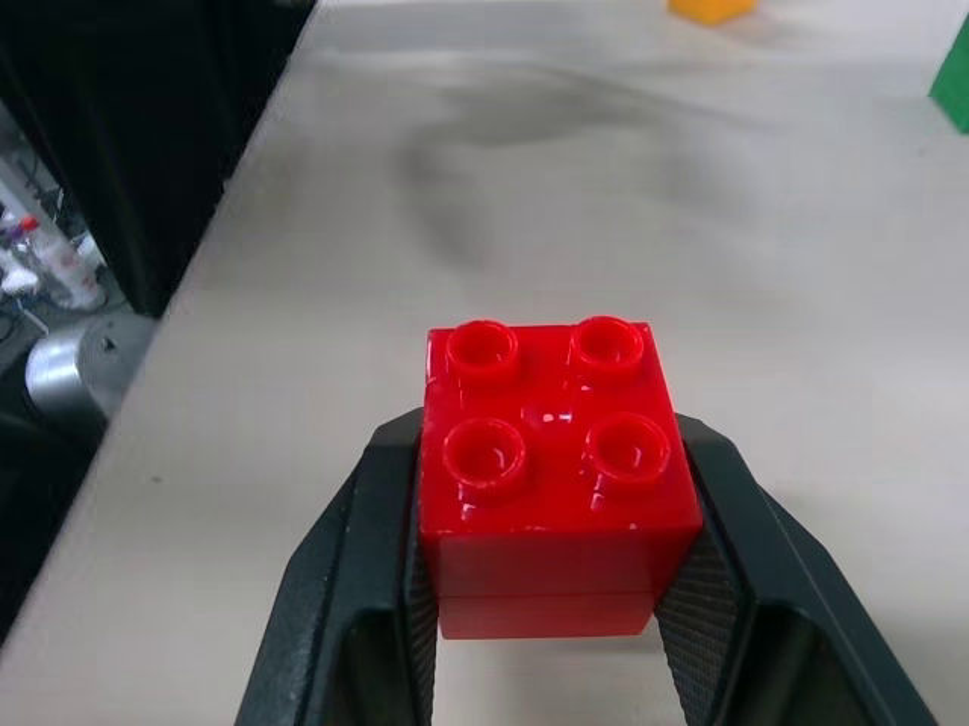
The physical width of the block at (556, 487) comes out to 3.1 cm.
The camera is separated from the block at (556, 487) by 6.7 cm.
